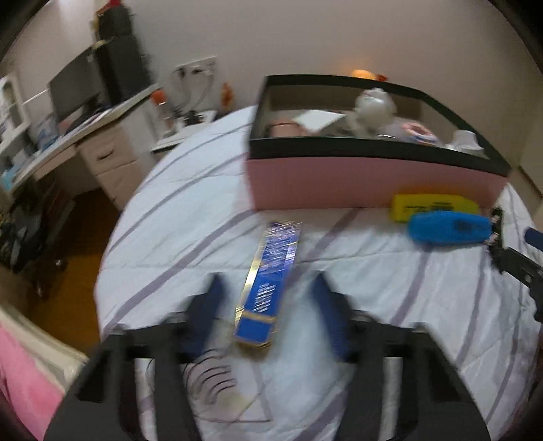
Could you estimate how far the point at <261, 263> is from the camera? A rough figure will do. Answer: 5 inches
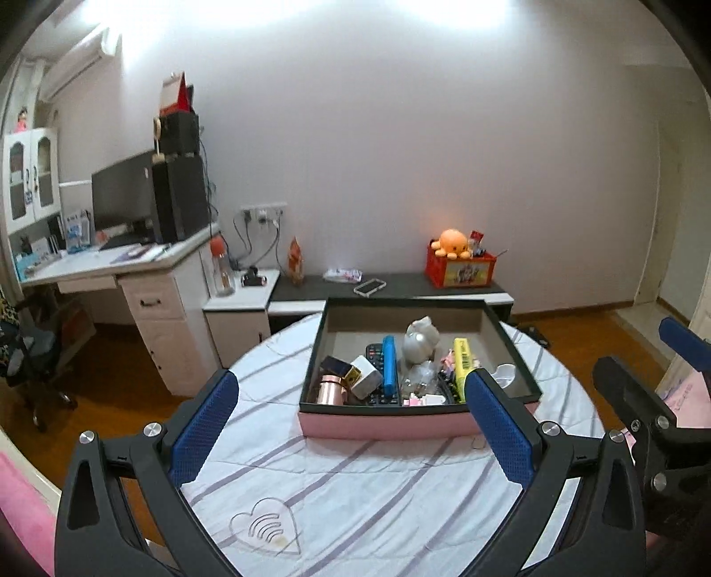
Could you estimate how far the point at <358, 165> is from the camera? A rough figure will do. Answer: 47 inches
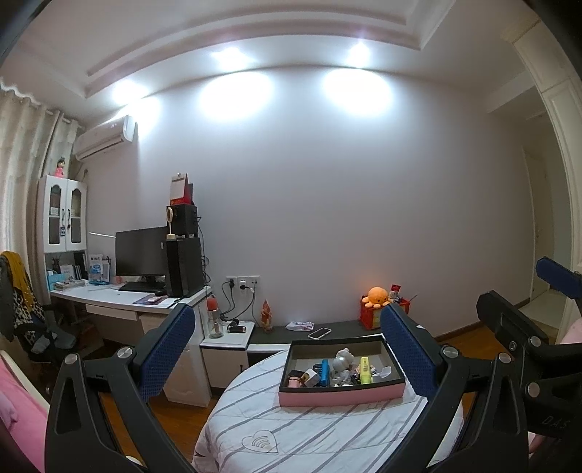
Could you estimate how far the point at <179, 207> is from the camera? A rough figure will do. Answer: 51 inches
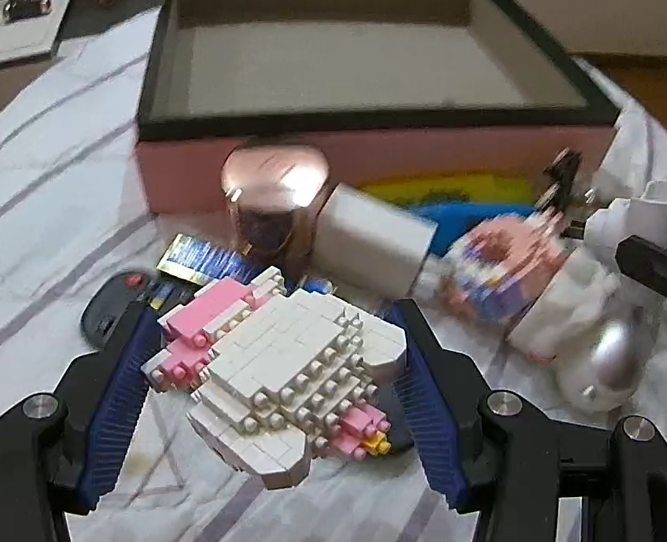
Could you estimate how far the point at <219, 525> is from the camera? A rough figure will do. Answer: 6 inches
